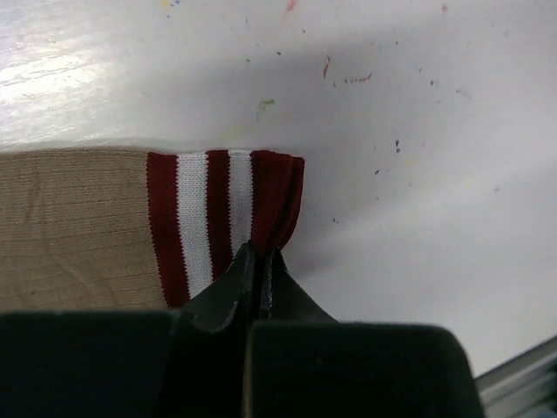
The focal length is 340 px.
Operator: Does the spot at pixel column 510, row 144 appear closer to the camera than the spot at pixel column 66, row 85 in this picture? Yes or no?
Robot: No.
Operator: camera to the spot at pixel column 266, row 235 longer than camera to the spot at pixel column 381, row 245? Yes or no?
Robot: No.
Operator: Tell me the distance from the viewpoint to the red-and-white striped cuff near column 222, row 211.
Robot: 0.142 meters.
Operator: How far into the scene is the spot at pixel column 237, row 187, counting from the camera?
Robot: 0.142 meters.
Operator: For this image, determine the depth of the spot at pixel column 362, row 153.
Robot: 0.162 meters.
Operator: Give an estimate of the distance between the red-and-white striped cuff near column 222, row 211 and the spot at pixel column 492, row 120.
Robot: 0.148 meters.
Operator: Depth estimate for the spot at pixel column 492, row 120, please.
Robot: 0.179 meters.
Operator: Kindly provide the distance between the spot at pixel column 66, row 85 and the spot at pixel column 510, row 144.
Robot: 0.213 meters.
